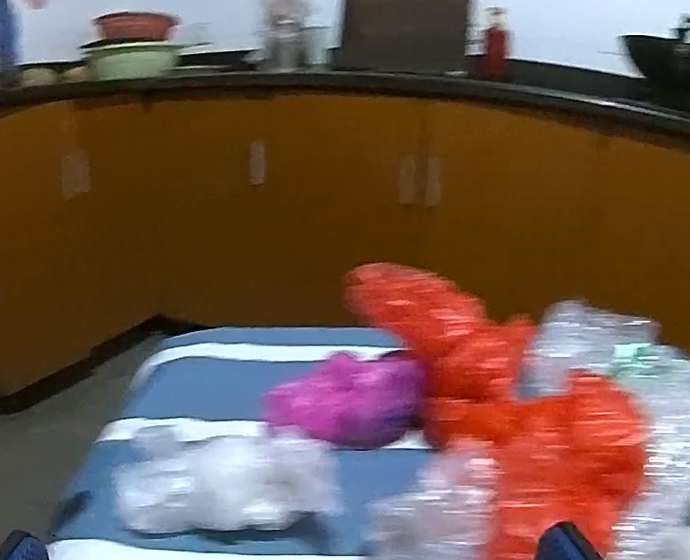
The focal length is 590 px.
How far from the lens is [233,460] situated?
0.988 feet

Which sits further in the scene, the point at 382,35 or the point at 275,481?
the point at 382,35

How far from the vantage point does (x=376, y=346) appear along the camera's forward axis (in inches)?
21.81

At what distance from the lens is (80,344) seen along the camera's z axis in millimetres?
1426

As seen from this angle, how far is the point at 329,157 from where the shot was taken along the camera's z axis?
134.8 centimetres

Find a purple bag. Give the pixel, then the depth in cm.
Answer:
(345, 396), 38.7 cm

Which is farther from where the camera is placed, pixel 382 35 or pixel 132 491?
pixel 382 35

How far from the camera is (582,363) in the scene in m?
0.440

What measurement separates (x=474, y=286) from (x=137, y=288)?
3.042 feet

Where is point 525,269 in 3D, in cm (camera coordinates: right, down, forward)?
(39.2, -3.1, 124.0)

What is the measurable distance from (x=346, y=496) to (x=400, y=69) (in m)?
1.570

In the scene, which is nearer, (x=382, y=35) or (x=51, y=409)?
(x=51, y=409)

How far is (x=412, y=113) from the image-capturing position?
4.075 feet

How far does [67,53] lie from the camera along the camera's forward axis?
1826 millimetres

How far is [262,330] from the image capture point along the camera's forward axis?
1.875 ft

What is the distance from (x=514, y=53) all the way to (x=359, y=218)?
77.8 centimetres

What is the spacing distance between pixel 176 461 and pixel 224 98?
1.254 metres

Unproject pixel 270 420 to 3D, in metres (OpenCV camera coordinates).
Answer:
(-0.044, 0.084, 0.342)
